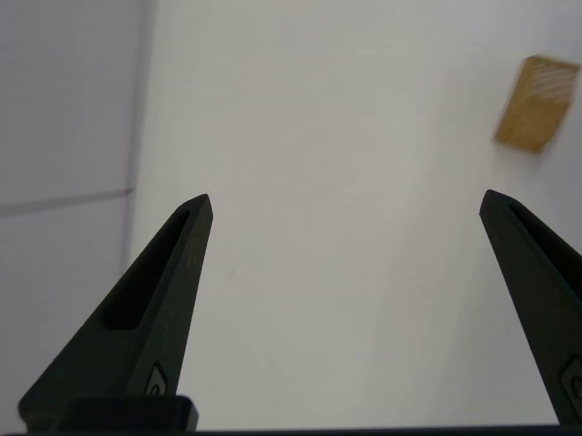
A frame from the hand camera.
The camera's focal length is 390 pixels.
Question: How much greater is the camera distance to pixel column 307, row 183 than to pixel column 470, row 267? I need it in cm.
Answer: Looks like 6.0 cm.

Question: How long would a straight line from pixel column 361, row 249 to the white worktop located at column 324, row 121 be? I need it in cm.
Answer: Just about 12.5 cm.

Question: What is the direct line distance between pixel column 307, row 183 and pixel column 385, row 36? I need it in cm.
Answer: Roughly 14.9 cm in a straight line.

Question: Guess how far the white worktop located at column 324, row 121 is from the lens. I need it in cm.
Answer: About 36.5 cm.

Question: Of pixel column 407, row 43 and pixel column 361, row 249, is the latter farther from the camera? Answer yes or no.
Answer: yes

